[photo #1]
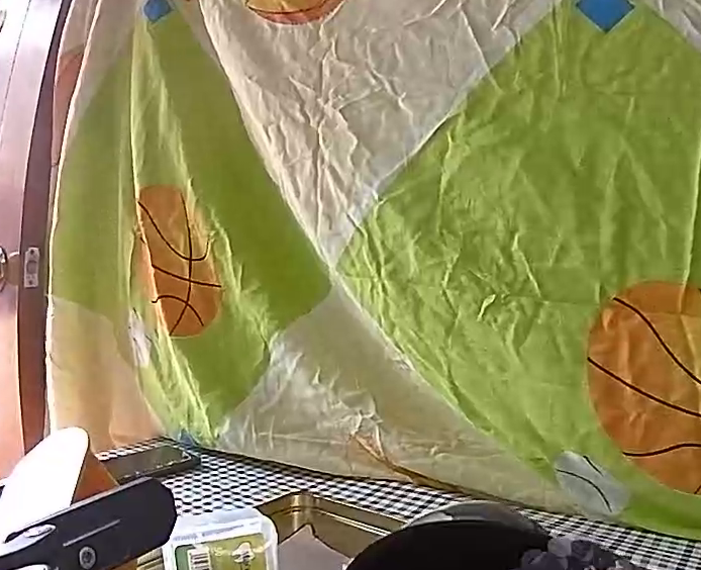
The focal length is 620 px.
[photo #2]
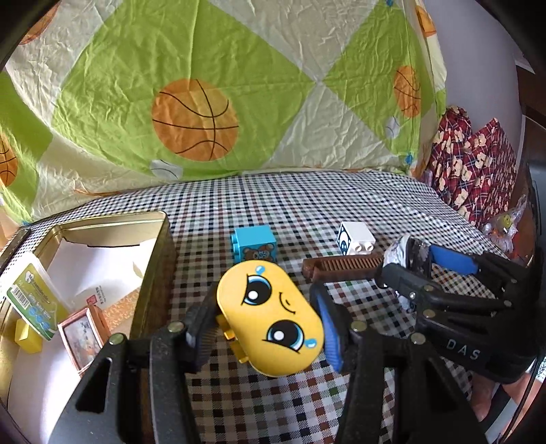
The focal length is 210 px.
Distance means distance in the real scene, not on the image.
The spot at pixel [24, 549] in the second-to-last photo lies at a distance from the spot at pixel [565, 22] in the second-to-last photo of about 20 inches.
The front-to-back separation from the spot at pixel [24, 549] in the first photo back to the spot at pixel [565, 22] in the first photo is 14 inches.
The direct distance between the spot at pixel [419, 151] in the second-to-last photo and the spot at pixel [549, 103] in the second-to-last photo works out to 5 inches.
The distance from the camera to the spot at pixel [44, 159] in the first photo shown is 31 inches.
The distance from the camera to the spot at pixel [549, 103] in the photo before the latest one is 18 inches.
